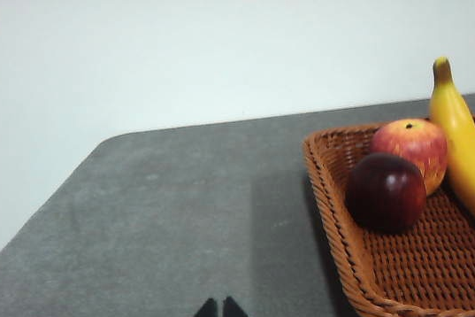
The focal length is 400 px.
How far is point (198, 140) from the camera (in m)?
0.67
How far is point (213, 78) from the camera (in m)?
0.68
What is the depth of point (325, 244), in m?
0.36
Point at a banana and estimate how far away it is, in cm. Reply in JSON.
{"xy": [472, 166], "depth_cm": 35.1}
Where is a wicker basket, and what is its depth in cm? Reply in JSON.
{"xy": [421, 283], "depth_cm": 29.1}
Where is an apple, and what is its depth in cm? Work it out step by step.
Pixel: (415, 139)
Edges: (386, 125), (445, 170)
Apparent span = sqrt((445 - 386)^2 + (170 - 125)^2) = 74 px
Actual span ≈ 6.6 cm
Distance from the camera = focal length * actual span / apparent span = 400 * 6.6 / 74 = 35.7 cm
